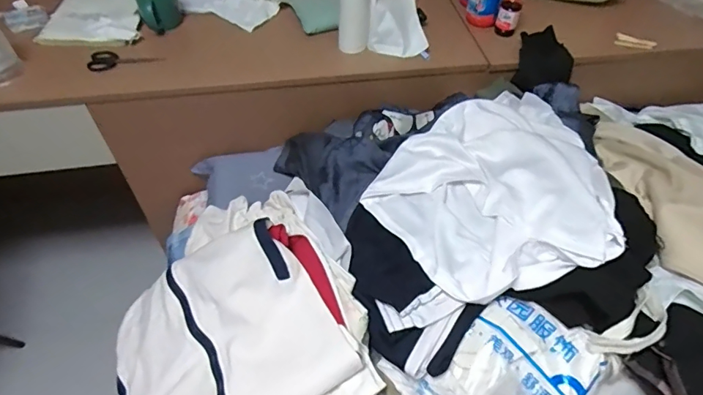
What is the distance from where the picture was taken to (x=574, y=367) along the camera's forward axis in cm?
57.7

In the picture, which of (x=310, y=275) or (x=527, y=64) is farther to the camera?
(x=527, y=64)

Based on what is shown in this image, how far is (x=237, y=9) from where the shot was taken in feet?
3.56

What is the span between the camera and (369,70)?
0.96 m

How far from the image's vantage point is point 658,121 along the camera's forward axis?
103.7 cm

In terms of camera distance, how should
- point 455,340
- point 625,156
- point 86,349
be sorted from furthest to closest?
point 86,349, point 625,156, point 455,340

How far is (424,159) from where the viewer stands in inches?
31.23

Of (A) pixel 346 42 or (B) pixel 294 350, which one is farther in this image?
(A) pixel 346 42

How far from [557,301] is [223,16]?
93.8cm

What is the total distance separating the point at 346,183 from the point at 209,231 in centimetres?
27.2

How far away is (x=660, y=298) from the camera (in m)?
0.61

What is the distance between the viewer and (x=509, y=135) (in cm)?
80.2

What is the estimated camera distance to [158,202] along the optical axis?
46.96 inches

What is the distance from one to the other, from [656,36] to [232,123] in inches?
39.00

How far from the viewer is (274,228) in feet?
2.29

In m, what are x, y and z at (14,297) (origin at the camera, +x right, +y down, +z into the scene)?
(-1.075, 0.319, 1.475)

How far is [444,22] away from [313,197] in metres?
0.56

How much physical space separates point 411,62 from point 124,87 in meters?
0.57

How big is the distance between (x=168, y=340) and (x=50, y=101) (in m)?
0.51

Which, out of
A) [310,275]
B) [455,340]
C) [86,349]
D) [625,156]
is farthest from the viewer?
[86,349]

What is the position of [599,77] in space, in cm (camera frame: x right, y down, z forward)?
(57.1, -27.6, 106.6)

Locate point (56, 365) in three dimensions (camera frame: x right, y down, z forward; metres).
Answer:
(-0.941, 0.537, 1.478)

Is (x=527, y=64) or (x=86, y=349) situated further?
(x=86, y=349)
